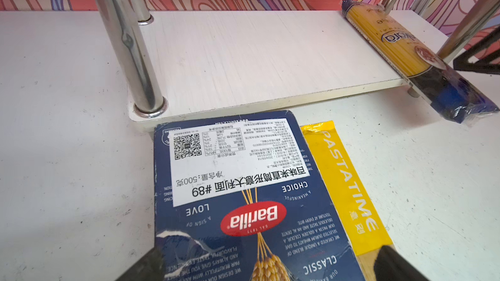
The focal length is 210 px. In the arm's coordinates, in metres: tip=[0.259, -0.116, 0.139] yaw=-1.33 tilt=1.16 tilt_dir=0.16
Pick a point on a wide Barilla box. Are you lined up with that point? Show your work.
Wide Barilla box: at (253, 242)
Spot straight below the gripper: (251, 280)
Gap right in the picture ≈ 0.000 m
Gap up in the picture ≈ 0.022 m
Picture right, in the arm's axes = (cos(yaw), sin(yaw)) = (cos(-1.33), sin(-1.33)) = (0.238, -0.971)
Picture up, in the arm's axes = (-sin(yaw), cos(yaw)) = (0.971, 0.238)
Move = gap right × picture right + gap up × picture up = 0.000 × (0.238, -0.971) + 0.022 × (0.971, 0.238) = (0.021, 0.005) m
New position = tip + move = (0.259, -0.116) + (0.021, 0.005) = (0.280, -0.111) m
Distance to move = √(0.021² + 0.005²) = 0.022 m
Lined up (within 0.02 m)? 0.022 ≥ 0.02, so no
